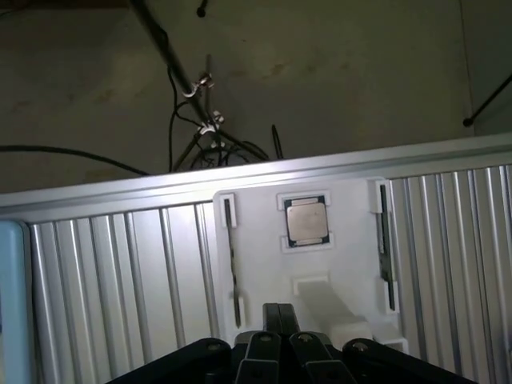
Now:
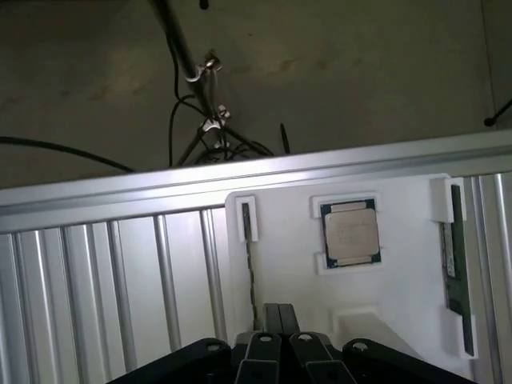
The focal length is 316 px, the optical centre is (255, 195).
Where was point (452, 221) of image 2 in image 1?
[381, 212]
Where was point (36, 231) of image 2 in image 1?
[70, 221]
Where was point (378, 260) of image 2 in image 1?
[328, 241]
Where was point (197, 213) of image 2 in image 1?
[192, 206]
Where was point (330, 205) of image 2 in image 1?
[291, 200]
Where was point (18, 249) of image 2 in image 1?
[58, 234]
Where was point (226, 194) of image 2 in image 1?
[213, 192]
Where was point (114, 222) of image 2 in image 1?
[129, 214]
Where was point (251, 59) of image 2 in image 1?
[245, 64]
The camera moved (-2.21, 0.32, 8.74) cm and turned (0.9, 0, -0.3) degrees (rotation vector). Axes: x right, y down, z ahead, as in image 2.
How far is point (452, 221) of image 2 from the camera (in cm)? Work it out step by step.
In image 1: (381, 212)
Lens distortion: small
Without the rotation = (381, 212) rotated by (-0.9, 0, 0.3) degrees = (381, 218)
Disparity in x = 381 - 452 = -71 px
Pixels from centre = 381 - 255 = 126 px
Depth = (focal length * move right - pixels from centre * move ahead) / disparity = (316 * (-2.21) - 126 * 8.74) / (-71) = (-698.36 - 1101.24) / (-71) = -1799.6 / (-71) = 25.3 cm
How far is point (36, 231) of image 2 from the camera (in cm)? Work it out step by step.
In image 1: (70, 221)
Lens distortion: small
Without the rotation = (70, 221) rotated by (-0.9, 0, 0.3) degrees = (70, 225)
Disparity in x = 70 - 36 = 34 px
Pixels from centre = 70 - 255 = -185 px
Depth = (focal length * move right - pixels from centre * move ahead) / disparity = (316 * (-2.21) - (-185) * 8.74) / 34 = (-698.36 - (-1616.9)) / 34 = 918.54 / 34 = 27.0 cm
